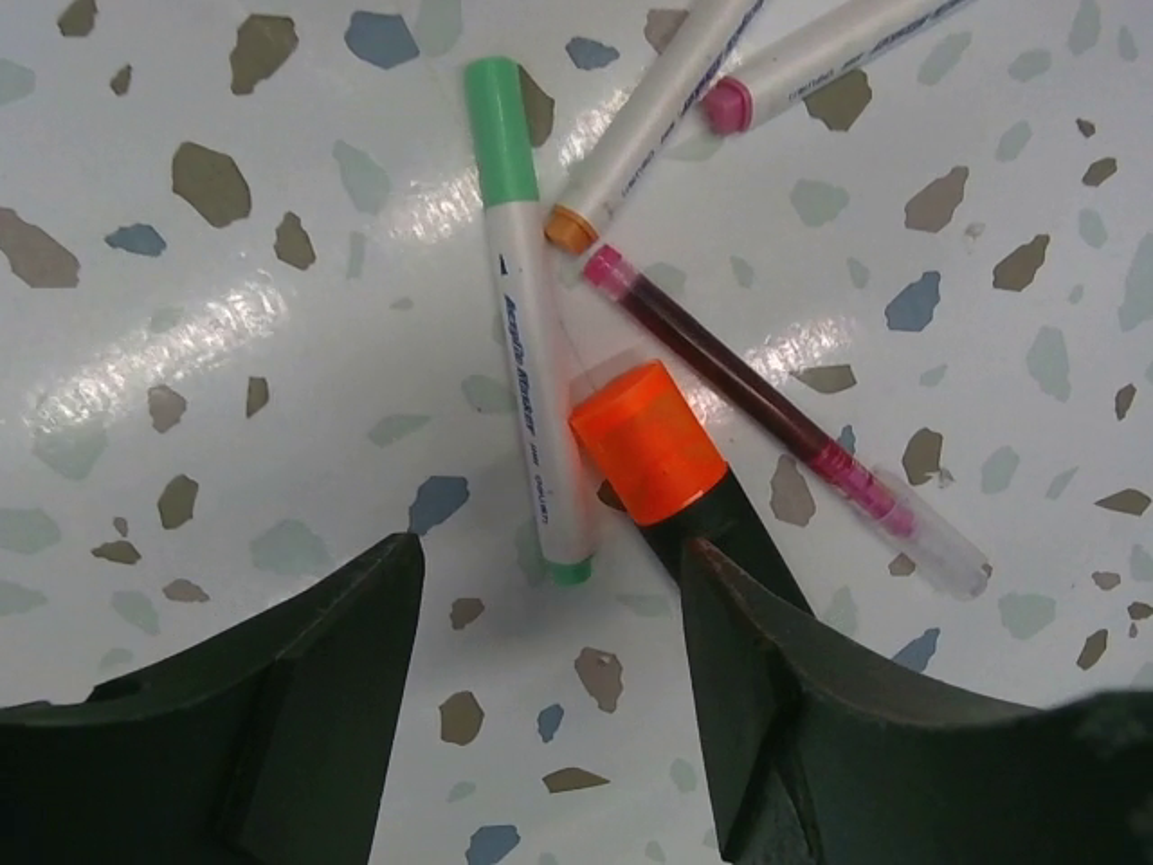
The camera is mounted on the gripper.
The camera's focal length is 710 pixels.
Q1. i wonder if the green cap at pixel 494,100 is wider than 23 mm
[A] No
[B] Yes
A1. [A]

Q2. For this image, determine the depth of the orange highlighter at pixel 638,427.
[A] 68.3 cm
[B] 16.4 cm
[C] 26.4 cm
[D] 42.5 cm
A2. [B]

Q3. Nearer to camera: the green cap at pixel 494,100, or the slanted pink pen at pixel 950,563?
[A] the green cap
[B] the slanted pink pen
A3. [A]

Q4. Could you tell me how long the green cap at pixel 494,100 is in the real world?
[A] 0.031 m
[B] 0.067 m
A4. [A]

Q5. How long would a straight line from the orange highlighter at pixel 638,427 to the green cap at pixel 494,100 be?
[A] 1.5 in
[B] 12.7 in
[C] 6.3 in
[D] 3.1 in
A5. [D]

